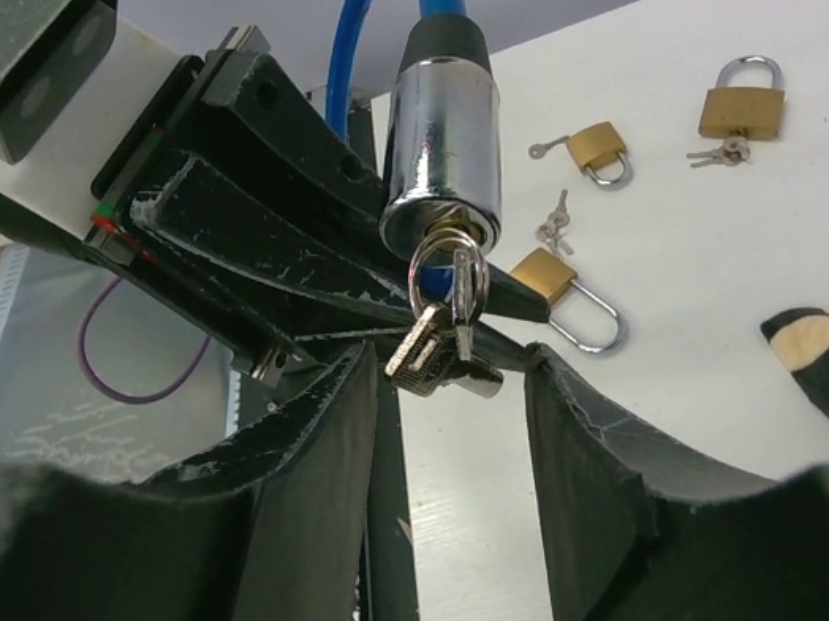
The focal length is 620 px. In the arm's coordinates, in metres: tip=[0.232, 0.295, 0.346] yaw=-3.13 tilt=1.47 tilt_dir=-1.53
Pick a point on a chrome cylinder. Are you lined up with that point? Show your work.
Chrome cylinder: pixel (443, 160)
Spot straight below the gripper: (450, 354)
Gap right in the image ≈ 0.013 m
Gap up in the image ≈ 0.016 m
Image right, in the arm's axes = (cos(yaw), sin(yaw)) = (cos(-3.13), sin(-3.13)) = (-1.000, -0.012)
Image up, in the arm's axes = (-sin(yaw), cos(yaw)) = (0.012, -1.000)
Move = gap right × image right + gap up × image up = 0.013 × (-1.000, -0.012) + 0.016 × (0.012, -1.000) = (-0.013, -0.016) m
Target = tip + move = (0.232, 0.295) + (-0.013, -0.016) = (0.219, 0.279) m
Length of the move = √((-0.013)² + (-0.016)²) = 0.021 m
Lined up (within 0.02 m)? 0.021 ≥ 0.02, so no
